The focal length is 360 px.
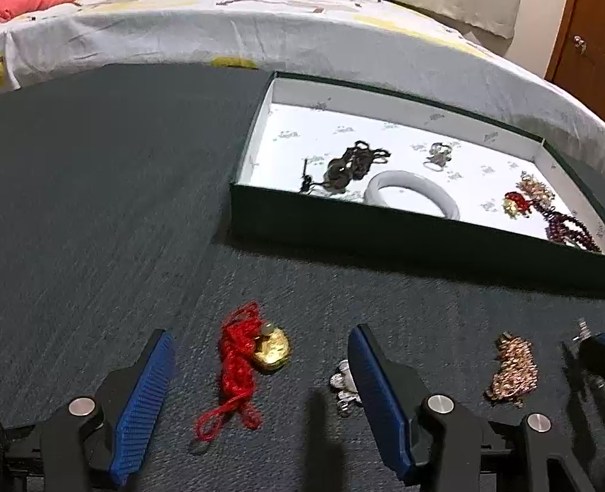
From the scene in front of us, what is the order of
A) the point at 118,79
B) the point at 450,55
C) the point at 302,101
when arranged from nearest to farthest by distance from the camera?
the point at 302,101 < the point at 118,79 < the point at 450,55

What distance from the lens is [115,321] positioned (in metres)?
0.15

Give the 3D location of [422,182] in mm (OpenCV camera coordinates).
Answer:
(93, -48, 261)

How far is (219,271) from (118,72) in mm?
438

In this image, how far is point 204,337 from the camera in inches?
5.96

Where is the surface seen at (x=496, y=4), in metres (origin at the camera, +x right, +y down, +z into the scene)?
(1.125, -1.311, 1.427)

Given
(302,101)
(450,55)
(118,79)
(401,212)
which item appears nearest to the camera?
(401,212)

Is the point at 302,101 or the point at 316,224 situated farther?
the point at 302,101

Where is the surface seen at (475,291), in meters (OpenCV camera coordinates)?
(0.106, 0.027, 0.199)

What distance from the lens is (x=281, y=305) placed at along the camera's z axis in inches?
6.74

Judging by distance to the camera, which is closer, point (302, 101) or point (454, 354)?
point (454, 354)

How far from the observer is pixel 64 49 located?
1.624 ft

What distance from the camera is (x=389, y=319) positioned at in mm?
175

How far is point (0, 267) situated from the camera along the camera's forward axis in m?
0.15

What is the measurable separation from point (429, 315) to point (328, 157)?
15.1 cm

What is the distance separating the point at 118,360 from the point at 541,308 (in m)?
0.25

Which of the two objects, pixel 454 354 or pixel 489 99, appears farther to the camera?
pixel 489 99

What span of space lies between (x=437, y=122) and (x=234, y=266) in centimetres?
28.8

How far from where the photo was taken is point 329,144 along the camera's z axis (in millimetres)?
296

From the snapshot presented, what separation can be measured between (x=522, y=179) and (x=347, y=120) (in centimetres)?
19.5

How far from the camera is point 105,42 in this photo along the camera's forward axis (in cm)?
49.9

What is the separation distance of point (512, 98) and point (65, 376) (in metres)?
0.71

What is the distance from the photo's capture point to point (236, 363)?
135mm
